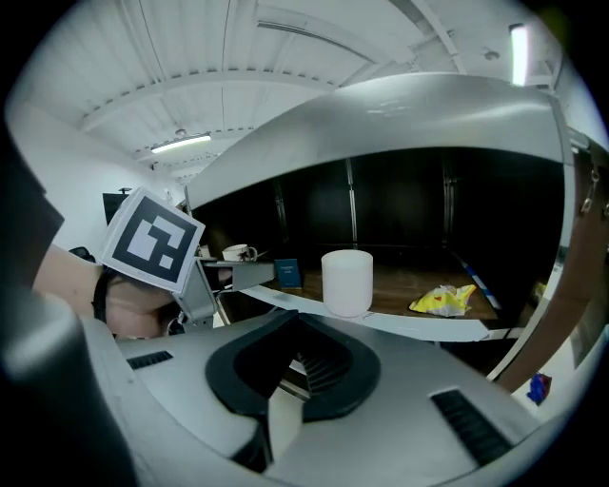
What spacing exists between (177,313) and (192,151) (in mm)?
4550

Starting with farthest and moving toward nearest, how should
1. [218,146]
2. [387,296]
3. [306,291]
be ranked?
[218,146] → [306,291] → [387,296]

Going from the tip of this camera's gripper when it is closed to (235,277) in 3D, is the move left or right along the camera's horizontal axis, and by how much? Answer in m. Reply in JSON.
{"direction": "left", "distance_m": 0.067}

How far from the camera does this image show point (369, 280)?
204mm

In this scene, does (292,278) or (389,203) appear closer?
(292,278)

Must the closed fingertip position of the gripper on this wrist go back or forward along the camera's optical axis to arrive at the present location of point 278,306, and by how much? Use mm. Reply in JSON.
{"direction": "forward", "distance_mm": 179}

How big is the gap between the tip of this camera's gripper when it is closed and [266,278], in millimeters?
89

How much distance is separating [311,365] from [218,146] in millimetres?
4533

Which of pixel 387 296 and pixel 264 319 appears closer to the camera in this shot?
pixel 264 319

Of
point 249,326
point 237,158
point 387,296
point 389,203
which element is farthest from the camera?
point 389,203

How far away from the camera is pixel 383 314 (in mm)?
204

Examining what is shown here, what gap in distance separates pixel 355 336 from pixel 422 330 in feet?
0.629

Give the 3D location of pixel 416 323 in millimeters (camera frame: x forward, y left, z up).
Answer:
(169, -173, -124)

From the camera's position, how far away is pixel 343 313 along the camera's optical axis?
0.213 m

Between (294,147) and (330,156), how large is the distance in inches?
1.80

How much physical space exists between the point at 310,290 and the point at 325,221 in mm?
385

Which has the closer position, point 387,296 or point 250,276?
point 250,276

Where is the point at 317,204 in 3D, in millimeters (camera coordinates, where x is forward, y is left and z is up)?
(624, -63, 173)

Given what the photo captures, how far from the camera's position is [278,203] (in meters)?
0.715

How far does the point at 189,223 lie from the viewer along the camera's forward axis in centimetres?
10.2

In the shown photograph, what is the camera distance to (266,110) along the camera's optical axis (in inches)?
83.76

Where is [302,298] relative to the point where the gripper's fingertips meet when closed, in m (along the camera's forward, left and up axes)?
(0.181, -0.005, -0.062)

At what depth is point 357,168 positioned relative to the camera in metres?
0.497

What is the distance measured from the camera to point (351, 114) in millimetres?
107

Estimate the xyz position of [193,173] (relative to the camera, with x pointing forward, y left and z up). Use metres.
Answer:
(3.898, 3.702, 2.353)

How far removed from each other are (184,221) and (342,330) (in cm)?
14.3

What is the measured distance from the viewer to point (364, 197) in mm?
514
